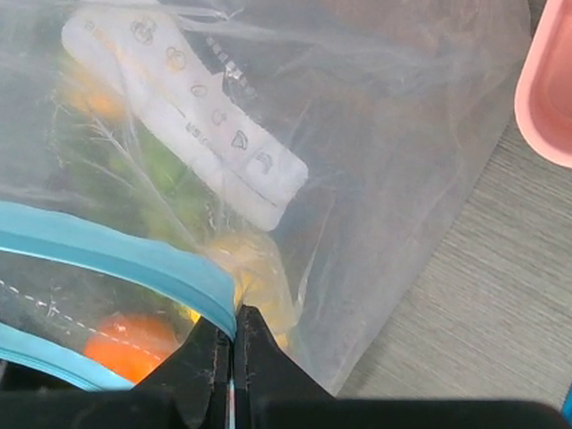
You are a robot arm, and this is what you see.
More than 60 centimetres between the camera and point (173, 106)?
no
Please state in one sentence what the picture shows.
The picture shows a black gripper at the blue edging of a transparent plastic bag that contains colourful items.
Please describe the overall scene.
A transparent bag with light blue edging lies across a grey, wood-grained surface, with a black gripper at its edge. Orange, green and yellow items are visible through the plastic, along with a white strip bearing small printed symbols. Part of a pink container appears at the upper right.
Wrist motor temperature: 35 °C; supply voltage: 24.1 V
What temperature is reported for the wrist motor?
35 °C
please estimate depth for the zip-top bag seen at (377, 106)
Give it in centimetres. Leave out the unit.
33.1
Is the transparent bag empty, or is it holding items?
It is holding items.
